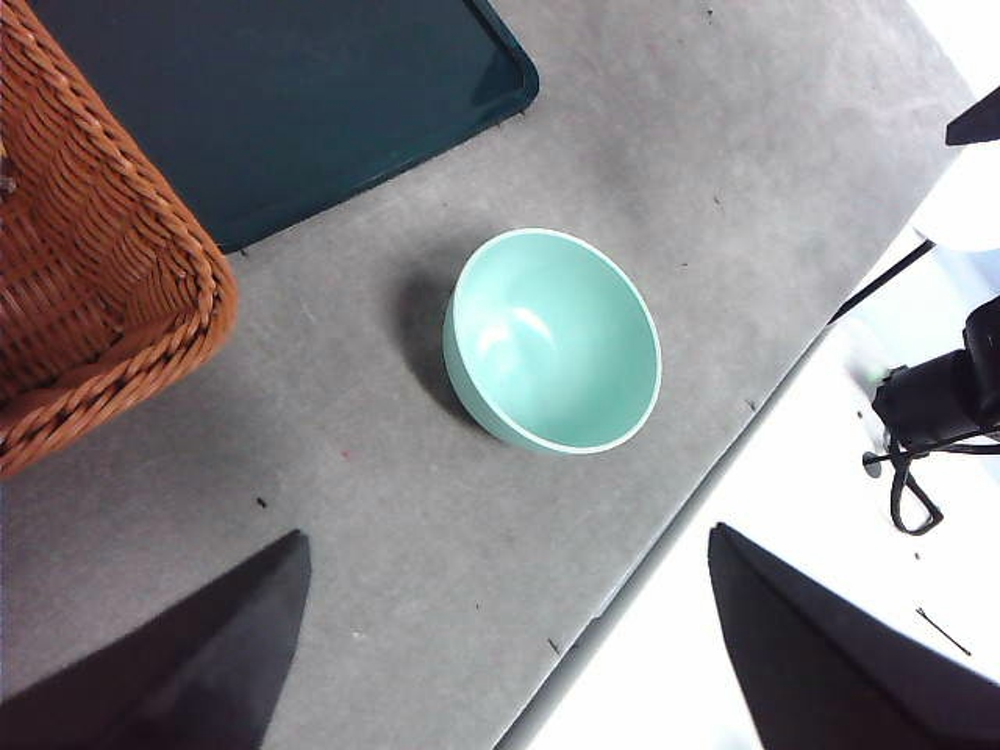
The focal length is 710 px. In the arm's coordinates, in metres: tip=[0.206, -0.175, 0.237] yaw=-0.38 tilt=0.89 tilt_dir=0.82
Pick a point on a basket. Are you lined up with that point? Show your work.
Basket: pixel (116, 288)
Going straight down, the gripper lands at: (307, 650)
Offset right in the picture ~ -0.099 m
Offset up in the picture ~ 0.136 m
Picture right, in the arm's axes = (cos(yaw), sin(yaw)) = (cos(-0.38), sin(-0.38)) = (0.929, -0.371)
Picture up, in the arm's axes = (-sin(yaw), cos(yaw)) = (0.371, 0.929)
Move = offset right * picture right + offset up * picture up = -0.099 * (0.929, -0.371) + 0.136 * (0.371, 0.929) = (-0.042, 0.163) m
Target = tip + move = (0.206, -0.175) + (-0.042, 0.163) = (0.164, -0.012) m
Length of the move = sqrt((-0.042)**2 + 0.163**2) = 0.168 m
Lined up (within 0.02 m)? 0.168 >= 0.02, so no
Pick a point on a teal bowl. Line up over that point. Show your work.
Teal bowl: pixel (550, 332)
Going straight down, the gripper lands at: (307, 650)
Offset right in the picture ~ 0.115 m
Offset up in the picture ~ 0.175 m
Picture right, in the arm's axes = (cos(yaw), sin(yaw)) = (cos(-0.38), sin(-0.38)) = (0.929, -0.371)
Picture up, in the arm's axes = (-sin(yaw), cos(yaw)) = (0.371, 0.929)
Move = offset right * picture right + offset up * picture up = 0.115 * (0.929, -0.371) + 0.175 * (0.371, 0.929) = (0.172, 0.120) m
Target = tip + move = (0.206, -0.175) + (0.172, 0.120) = (0.378, -0.055) m
Length of the move = sqrt(0.172**2 + 0.120**2) = 0.210 m
Lined up before moving (within 0.02 m)? 0.210 >= 0.02, so no
